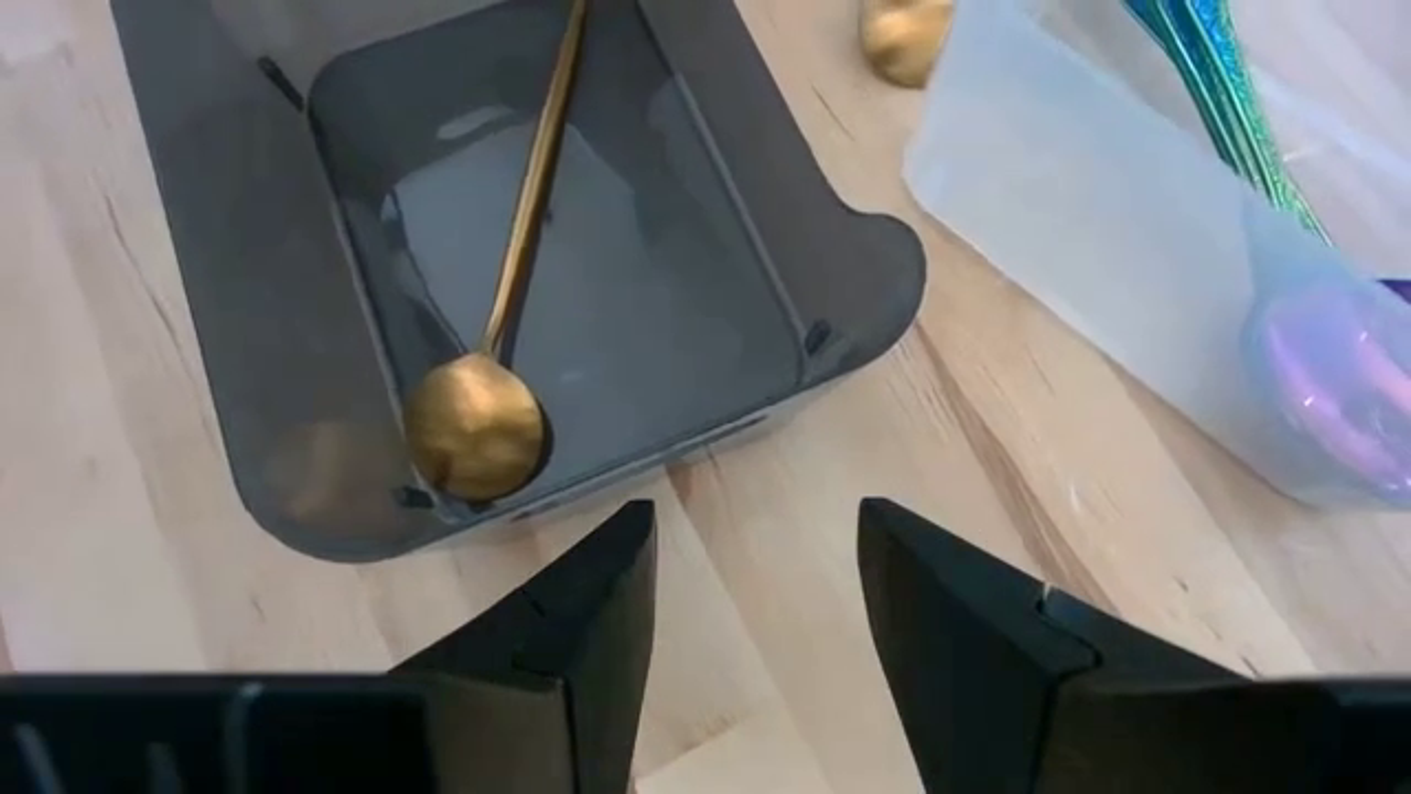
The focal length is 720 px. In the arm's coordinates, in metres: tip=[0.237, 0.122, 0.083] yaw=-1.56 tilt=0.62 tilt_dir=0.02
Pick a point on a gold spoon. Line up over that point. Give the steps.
Gold spoon: at (472, 417)
Spot straight below the gripper: (742, 557)
Gap right in the picture ≈ -0.073 m
Gap up in the picture ≈ 0.036 m
Picture right, in the arm's axes = (cos(yaw), sin(yaw)) = (cos(-1.56), sin(-1.56)) = (0.011, -1.000)
Picture up, in the arm's axes = (-sin(yaw), cos(yaw)) = (1.000, 0.011)
Move = gap right · picture right + gap up · picture up = -0.073 · (0.011, -1.000) + 0.036 · (1.000, 0.011) = (0.035, 0.073) m
Target = tip + move = (0.237, 0.122) + (0.035, 0.073) = (0.272, 0.195) m
Length of the move = √(0.035² + 0.073²) = 0.081 m
Lined up before moving (within 0.02 m)? 0.081 ≥ 0.02, so no
